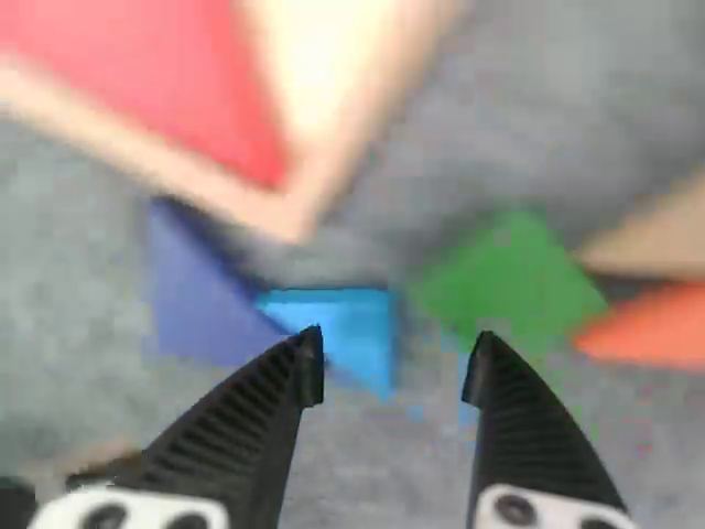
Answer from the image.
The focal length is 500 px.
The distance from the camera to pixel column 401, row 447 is 0.166 meters.
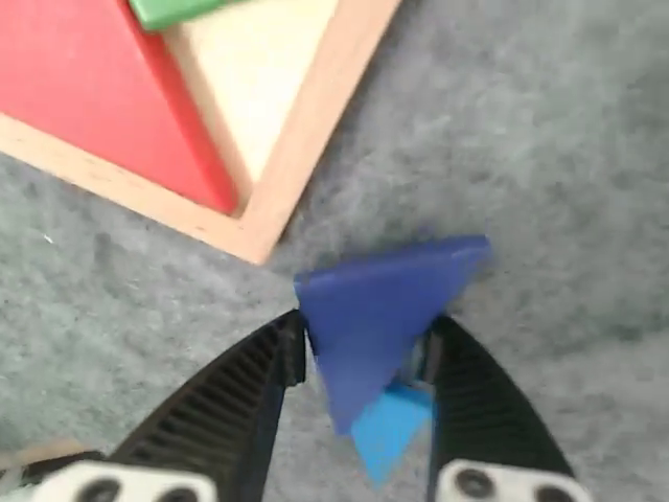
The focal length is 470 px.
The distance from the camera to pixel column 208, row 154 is 0.111 meters.
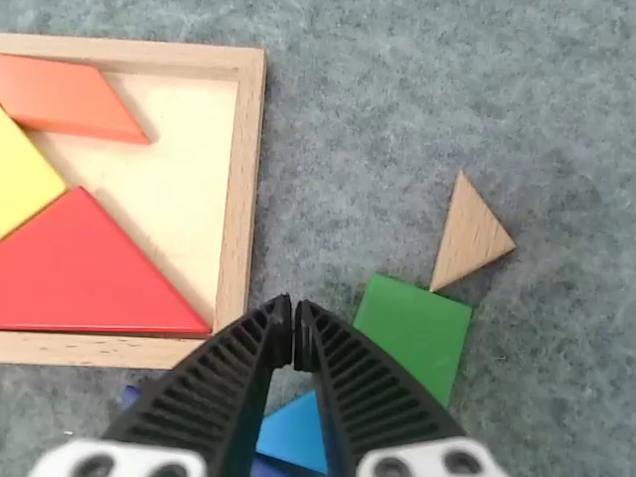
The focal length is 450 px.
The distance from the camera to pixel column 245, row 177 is 0.162 meters.
